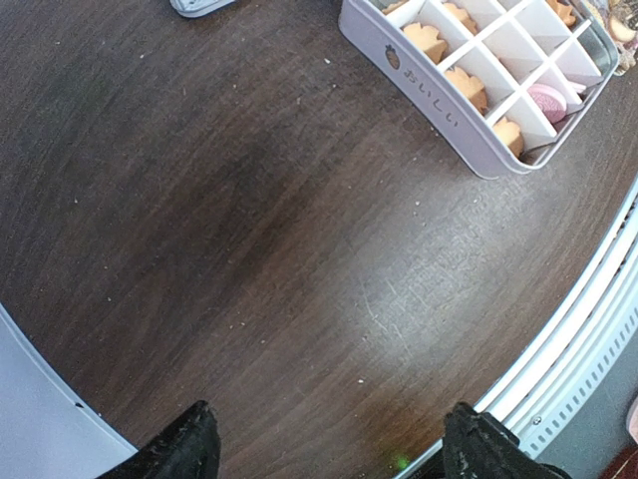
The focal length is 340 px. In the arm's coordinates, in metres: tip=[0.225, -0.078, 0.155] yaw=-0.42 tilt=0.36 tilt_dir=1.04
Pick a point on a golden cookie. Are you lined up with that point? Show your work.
Golden cookie: at (424, 37)
Spot straight below the gripper: (322, 309)
Gap right in the image ≈ 0.070 m
Gap up in the image ≈ 0.194 m
Image right, in the arm's axes = (cos(yaw), sin(yaw)) = (cos(-0.42), sin(-0.42)) = (0.913, -0.408)
Image up, in the arm's axes = (-sin(yaw), cos(yaw)) = (0.408, 0.913)
Move = gap right × image right + gap up × image up = 0.070 × (0.913, -0.408) + 0.194 × (0.408, 0.913) = (0.143, 0.149) m
New position = tip + move = (0.225, -0.078) + (0.143, 0.149) = (0.368, 0.071) m
Length of the move = √(0.143² + 0.149²) = 0.207 m
Lined up (within 0.02 m)? 0.207 ≥ 0.02, so no
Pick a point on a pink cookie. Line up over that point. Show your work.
Pink cookie: at (552, 104)
Spot straight below the gripper: (322, 309)
Gap right in the image ≈ 0.171 m
Gap up in the image ≈ 0.155 m
Image right, in the arm's axes = (cos(yaw), sin(yaw)) = (cos(-0.42), sin(-0.42)) = (0.913, -0.408)
Image up, in the arm's axes = (-sin(yaw), cos(yaw)) = (0.408, 0.913)
Move = gap right × image right + gap up × image up = 0.171 × (0.913, -0.408) + 0.155 × (0.408, 0.913) = (0.219, 0.072) m
New position = tip + move = (0.225, -0.078) + (0.219, 0.072) = (0.444, -0.006) m
Length of the move = √(0.219² + 0.072²) = 0.231 m
Lined up before the move (within 0.02 m)? 0.231 ≥ 0.02, so no
